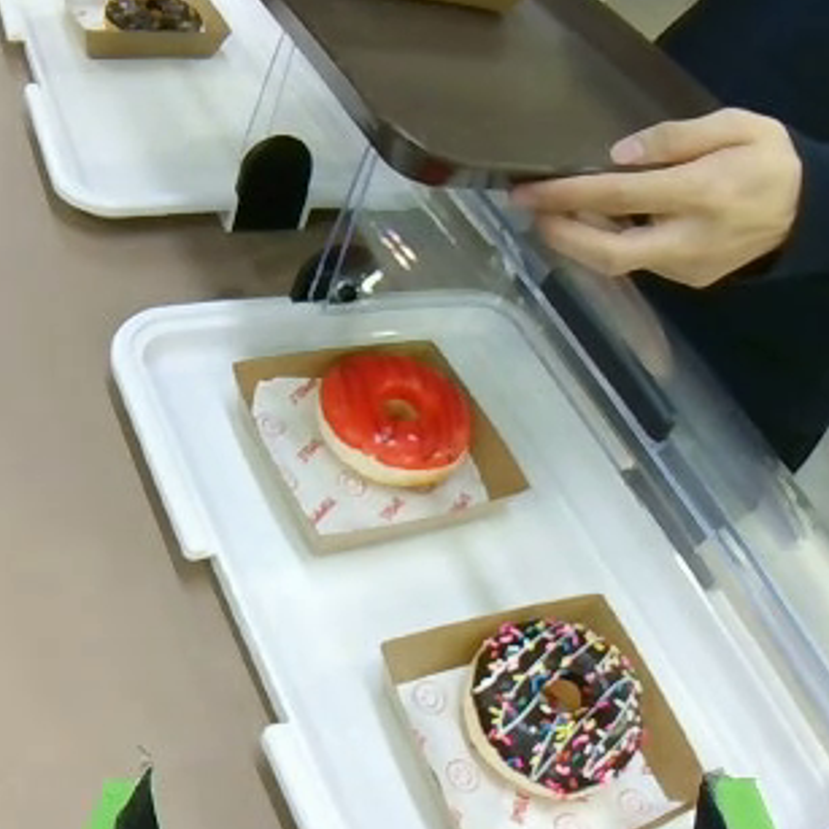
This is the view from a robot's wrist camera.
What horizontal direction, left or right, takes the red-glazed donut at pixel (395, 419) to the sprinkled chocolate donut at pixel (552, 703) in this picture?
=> right
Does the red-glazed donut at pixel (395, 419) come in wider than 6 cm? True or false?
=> true
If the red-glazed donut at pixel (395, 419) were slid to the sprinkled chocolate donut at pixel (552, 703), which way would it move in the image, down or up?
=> down
